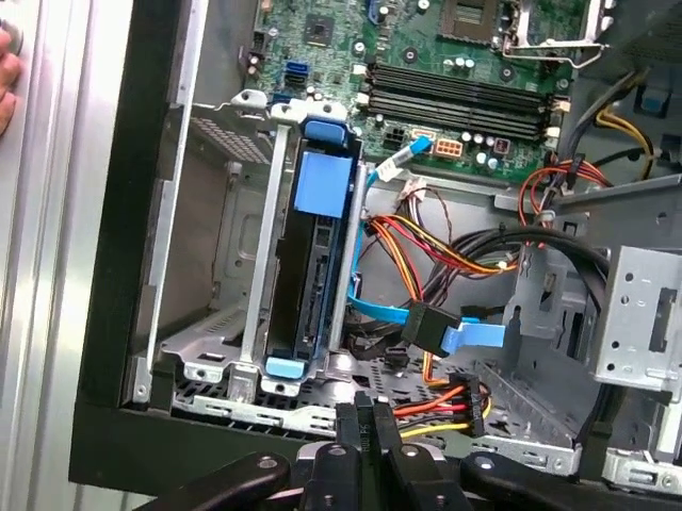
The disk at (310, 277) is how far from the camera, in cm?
around 19.1 cm
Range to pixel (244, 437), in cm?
around 17.4 cm
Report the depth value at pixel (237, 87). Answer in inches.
around 12.2 in
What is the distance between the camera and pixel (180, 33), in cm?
around 16.9 cm
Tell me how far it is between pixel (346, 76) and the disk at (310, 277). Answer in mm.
around 198 mm
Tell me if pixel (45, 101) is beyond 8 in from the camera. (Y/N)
Y
